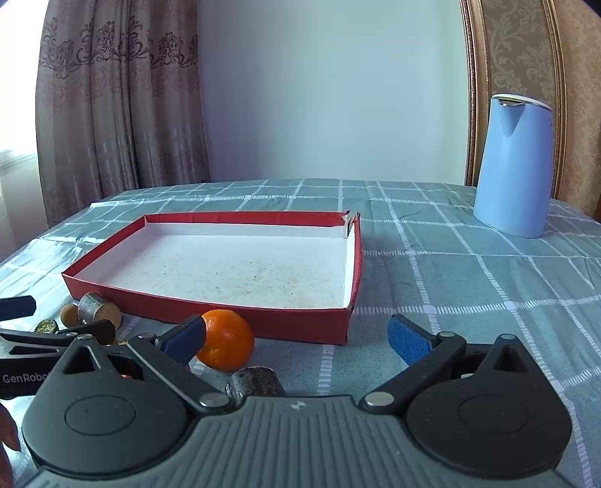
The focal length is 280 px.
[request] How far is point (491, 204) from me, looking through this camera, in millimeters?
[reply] 392
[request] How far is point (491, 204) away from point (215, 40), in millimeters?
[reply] 1389
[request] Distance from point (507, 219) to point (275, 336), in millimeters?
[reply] 412
